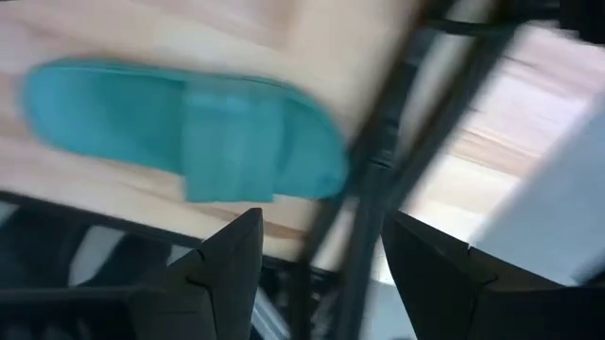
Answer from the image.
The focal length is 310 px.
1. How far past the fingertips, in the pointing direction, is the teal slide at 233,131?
I'd say 12.3 cm.
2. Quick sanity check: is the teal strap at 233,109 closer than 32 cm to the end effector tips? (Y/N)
Y
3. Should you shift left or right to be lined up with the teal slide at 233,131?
The answer is left.
